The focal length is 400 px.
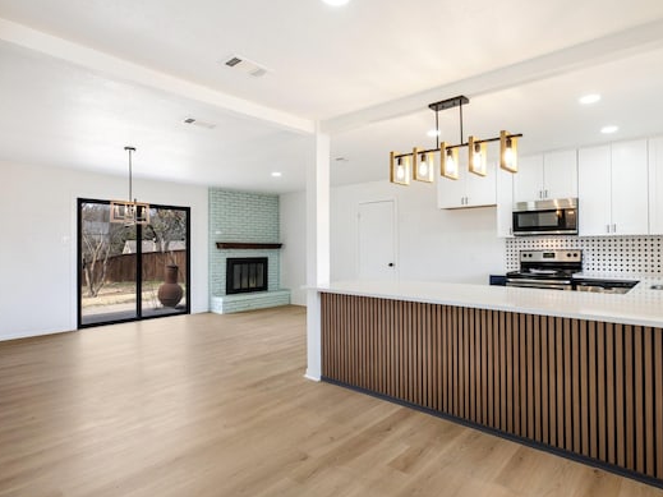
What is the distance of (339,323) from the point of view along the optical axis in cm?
360

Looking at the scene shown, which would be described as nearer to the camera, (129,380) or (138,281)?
(129,380)

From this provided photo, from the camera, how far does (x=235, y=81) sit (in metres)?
2.97

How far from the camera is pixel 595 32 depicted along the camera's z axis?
7.09 feet

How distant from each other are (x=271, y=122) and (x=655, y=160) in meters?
3.99

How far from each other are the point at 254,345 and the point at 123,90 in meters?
3.23

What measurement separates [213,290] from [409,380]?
5760 millimetres

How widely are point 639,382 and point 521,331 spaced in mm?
640

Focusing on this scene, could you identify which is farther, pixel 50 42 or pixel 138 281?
pixel 138 281

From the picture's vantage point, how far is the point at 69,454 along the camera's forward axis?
2.54 meters

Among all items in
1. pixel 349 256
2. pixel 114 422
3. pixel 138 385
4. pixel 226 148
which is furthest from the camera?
pixel 349 256

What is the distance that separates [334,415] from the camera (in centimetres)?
294

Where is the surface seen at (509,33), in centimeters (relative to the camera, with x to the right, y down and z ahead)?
(102, -123, 220)

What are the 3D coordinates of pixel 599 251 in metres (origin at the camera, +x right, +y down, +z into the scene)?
(3.27, 0.03, 4.59)

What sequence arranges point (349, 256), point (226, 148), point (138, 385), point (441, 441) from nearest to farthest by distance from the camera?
point (441, 441) → point (138, 385) → point (226, 148) → point (349, 256)

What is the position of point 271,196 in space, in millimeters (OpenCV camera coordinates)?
(-1326, -1174, 9012)

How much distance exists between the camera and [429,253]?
631cm

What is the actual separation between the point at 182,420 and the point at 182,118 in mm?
2572

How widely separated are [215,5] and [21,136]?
3.60 m

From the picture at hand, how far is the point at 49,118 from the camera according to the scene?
379cm

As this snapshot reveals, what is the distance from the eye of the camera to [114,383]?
12.5ft

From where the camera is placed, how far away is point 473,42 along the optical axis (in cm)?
231

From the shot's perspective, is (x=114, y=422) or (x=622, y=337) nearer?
(x=622, y=337)
